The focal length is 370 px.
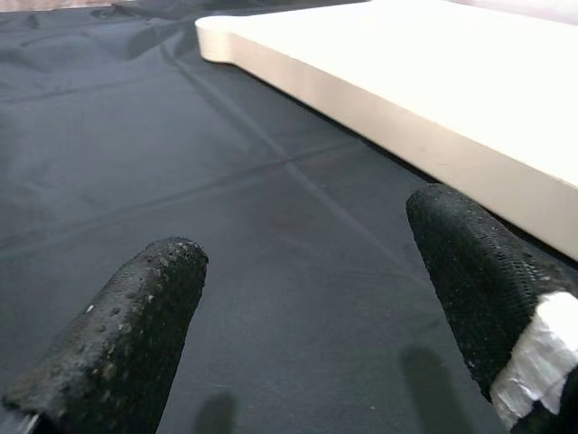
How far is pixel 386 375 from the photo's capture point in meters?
0.146

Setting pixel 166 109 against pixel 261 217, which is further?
pixel 166 109

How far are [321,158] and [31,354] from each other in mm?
197

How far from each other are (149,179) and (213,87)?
149 mm

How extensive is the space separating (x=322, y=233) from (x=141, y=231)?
10.1 centimetres

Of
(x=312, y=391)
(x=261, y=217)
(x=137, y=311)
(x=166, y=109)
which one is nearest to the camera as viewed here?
(x=137, y=311)

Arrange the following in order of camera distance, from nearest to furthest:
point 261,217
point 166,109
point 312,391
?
1. point 312,391
2. point 261,217
3. point 166,109

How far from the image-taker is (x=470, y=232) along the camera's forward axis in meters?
0.076

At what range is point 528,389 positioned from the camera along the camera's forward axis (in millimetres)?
62

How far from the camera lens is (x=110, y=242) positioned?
196mm

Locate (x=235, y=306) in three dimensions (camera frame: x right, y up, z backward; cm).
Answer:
(-2.8, -4.1, -16.9)

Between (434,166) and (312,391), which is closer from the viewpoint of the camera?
(312,391)

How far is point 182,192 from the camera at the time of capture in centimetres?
23.1

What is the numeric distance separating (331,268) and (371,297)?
2.5 cm

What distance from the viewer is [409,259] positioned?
19.3 centimetres

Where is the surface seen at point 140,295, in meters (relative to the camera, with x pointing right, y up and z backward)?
(-0.029, -0.015, -0.069)

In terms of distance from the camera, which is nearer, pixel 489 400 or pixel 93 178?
pixel 489 400

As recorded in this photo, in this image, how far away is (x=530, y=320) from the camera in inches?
2.43

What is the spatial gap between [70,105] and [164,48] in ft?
0.503

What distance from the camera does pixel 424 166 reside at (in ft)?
0.807

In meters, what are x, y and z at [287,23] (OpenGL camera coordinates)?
(-0.009, 0.217, -0.418)

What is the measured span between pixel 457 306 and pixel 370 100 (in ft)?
0.722

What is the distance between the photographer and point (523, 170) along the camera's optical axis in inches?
7.63
